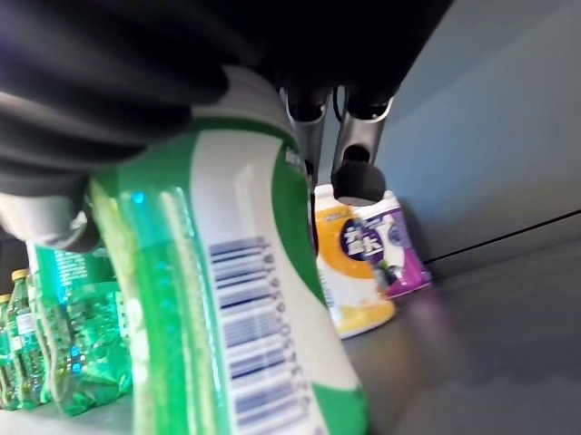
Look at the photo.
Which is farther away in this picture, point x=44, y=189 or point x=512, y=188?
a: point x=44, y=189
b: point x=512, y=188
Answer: b
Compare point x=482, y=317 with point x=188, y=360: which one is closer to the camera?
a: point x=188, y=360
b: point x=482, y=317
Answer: a
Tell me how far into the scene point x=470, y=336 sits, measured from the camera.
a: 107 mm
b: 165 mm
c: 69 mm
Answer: a
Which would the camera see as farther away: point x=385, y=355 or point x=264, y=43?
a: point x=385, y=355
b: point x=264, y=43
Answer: a
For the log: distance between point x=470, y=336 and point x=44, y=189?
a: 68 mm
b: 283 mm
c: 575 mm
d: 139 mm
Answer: d
